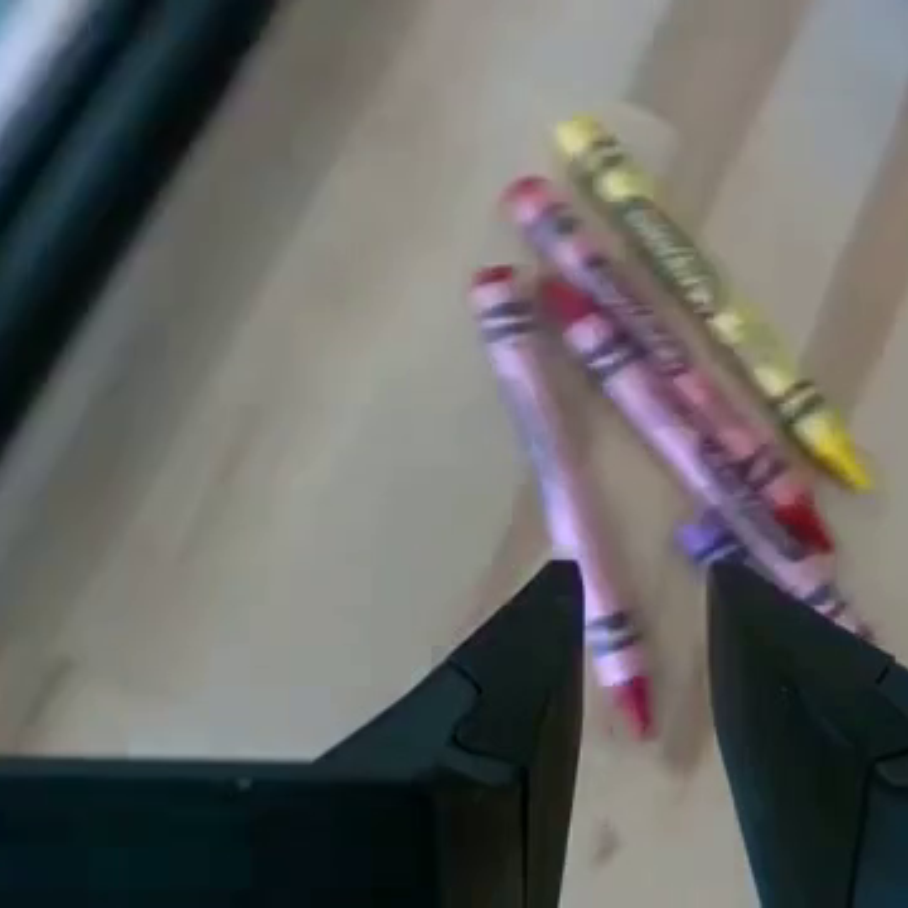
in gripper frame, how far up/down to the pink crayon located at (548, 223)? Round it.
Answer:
up 2 in
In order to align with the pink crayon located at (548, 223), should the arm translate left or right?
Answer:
left
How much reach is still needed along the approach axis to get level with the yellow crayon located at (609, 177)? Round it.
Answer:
approximately 3 in
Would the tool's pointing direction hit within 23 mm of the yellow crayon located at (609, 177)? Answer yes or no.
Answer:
no
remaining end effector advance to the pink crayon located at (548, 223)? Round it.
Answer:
approximately 3 in
